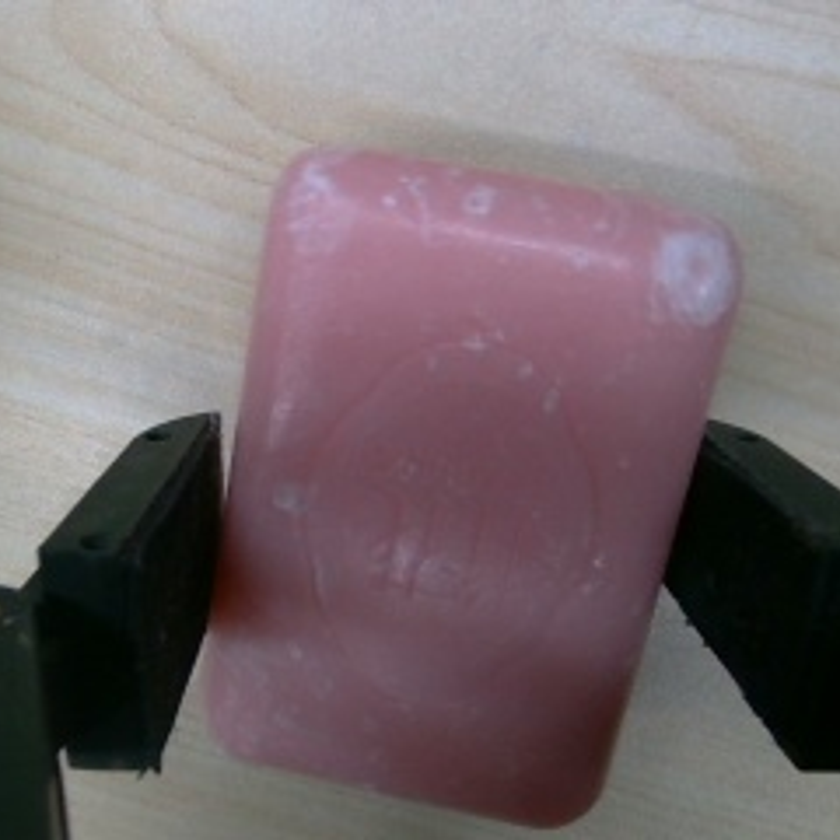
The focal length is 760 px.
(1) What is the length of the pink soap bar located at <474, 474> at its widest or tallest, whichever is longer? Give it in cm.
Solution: 6.4 cm
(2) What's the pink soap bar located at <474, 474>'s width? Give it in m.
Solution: 0.044 m
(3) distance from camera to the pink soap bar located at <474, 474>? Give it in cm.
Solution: 7.3 cm
